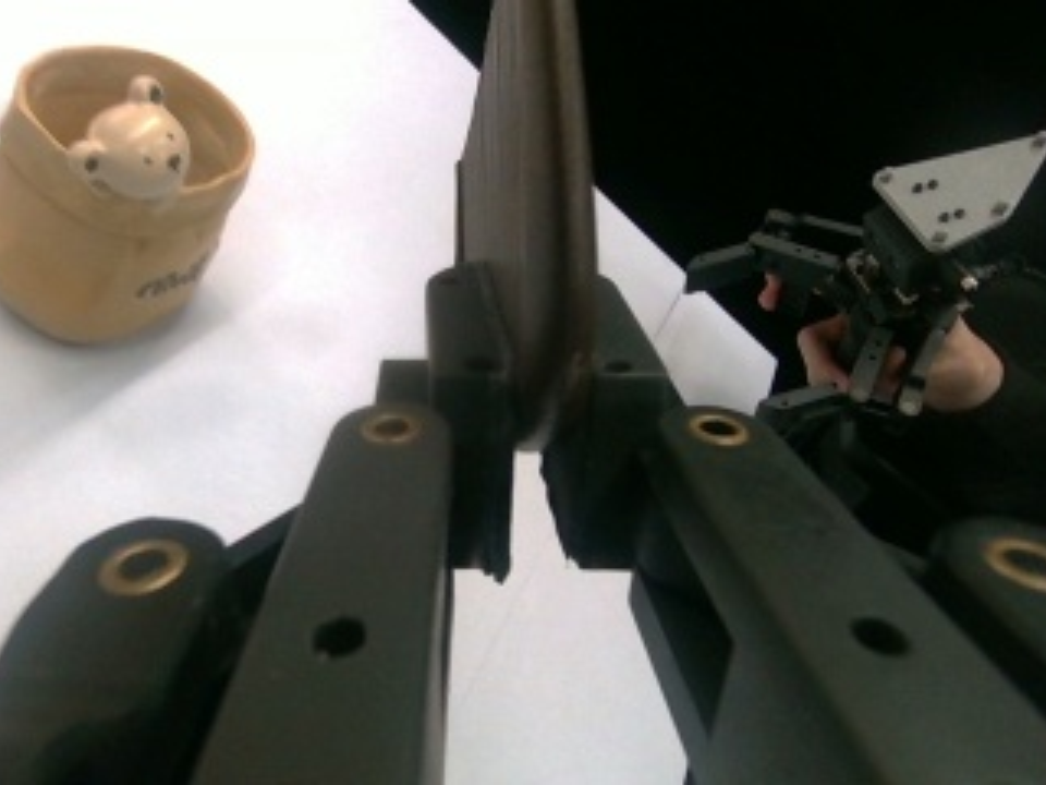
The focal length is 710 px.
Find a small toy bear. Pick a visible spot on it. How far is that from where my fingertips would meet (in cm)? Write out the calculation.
Where the fingertips would meet: at (498, 362), depth ~ 10.8 cm
Small toy bear: at (129, 158), depth ~ 19.7 cm
Forward = object depth - fingertip depth = 19.7 - 10.8 = 8.9 cm
Right of the fingertips ~ -9.9 cm
Down from the fingertips ~ -6.1 cm
Distance = sqrt(forward**2 + right**2 + down**2) = sqrt(8.9**2 + (-9.9)**2 + (-6.1)**2) = 14.6 cm
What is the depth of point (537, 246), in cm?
8.3
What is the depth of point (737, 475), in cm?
7.3
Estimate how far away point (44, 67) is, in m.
0.223
